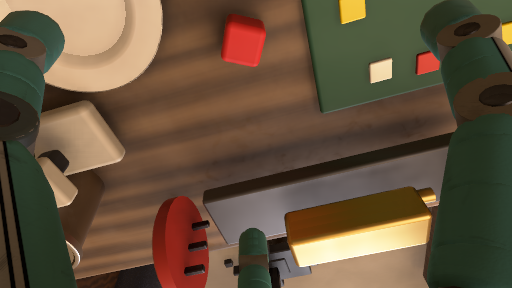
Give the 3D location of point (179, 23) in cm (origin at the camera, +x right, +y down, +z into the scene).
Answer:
(-7.6, -12.0, 29.0)

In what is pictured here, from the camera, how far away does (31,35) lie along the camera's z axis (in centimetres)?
11.1

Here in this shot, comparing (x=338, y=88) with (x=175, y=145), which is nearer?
(x=338, y=88)

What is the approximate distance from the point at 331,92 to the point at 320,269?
200.1 cm

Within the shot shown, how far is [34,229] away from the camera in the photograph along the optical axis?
2.48 inches

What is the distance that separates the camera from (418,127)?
379 millimetres

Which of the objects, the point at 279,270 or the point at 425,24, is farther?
the point at 279,270

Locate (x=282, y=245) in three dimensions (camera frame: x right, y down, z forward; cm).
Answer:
(15.8, 60.6, 173.5)

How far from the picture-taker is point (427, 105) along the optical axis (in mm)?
359

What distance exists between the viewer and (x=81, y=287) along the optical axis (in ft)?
4.042

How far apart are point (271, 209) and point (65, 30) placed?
0.940 feet

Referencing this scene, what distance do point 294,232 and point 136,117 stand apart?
228 millimetres

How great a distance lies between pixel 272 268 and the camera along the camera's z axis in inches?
70.18

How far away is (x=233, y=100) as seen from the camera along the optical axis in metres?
0.344

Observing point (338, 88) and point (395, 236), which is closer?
point (395, 236)

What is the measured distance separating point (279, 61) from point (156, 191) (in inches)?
10.28

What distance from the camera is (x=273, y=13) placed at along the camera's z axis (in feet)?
0.944

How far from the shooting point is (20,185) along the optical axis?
6.8 centimetres

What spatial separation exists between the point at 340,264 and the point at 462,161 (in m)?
2.191

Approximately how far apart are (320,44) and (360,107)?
10.3 cm

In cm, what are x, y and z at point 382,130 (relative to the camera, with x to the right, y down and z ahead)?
(16.5, -1.8, 37.9)

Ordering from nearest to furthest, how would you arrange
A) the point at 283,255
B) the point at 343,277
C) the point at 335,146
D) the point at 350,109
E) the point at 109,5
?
the point at 109,5, the point at 350,109, the point at 335,146, the point at 283,255, the point at 343,277

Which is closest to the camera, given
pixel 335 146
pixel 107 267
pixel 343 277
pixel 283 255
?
pixel 335 146
